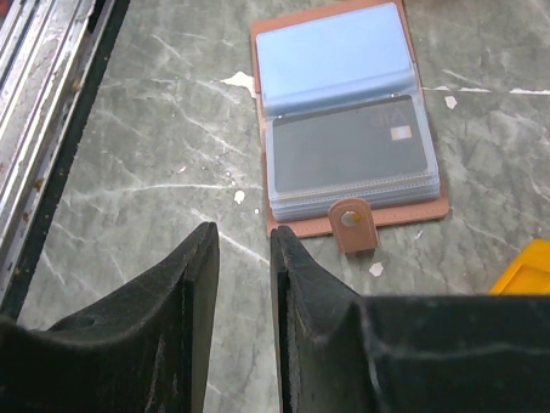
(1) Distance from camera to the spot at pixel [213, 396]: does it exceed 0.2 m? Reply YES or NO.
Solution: YES
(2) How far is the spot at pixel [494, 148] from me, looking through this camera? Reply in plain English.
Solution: About 0.274 m.
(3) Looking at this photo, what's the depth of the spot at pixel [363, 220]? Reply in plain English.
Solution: The camera is 0.244 m from the spot at pixel [363, 220].
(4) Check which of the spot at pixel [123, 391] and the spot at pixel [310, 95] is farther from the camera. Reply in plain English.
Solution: The more distant is the spot at pixel [310, 95].
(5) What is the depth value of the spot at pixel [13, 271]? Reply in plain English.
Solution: It's roughly 0.332 m from the lens.
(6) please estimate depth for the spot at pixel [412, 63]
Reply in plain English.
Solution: 0.294 m or so.
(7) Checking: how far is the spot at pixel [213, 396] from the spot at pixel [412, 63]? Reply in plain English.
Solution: Just about 0.229 m.
